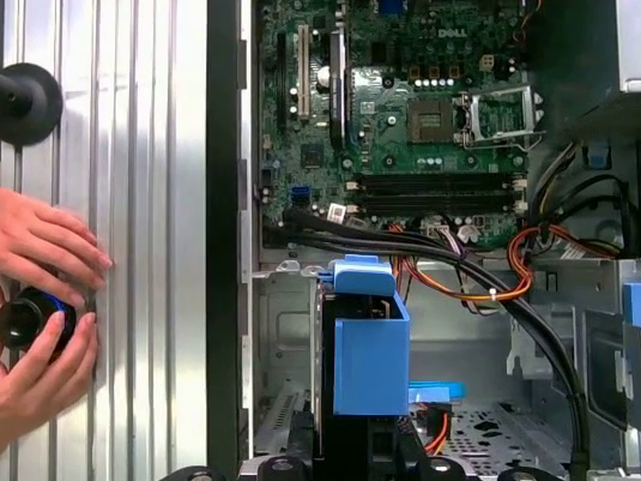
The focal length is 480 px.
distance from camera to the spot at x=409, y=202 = 17.0 inches
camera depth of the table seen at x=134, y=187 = 18.7 inches
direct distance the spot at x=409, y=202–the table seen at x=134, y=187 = 10.7 inches
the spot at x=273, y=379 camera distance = 17.7 inches
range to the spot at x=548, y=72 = 15.6 inches
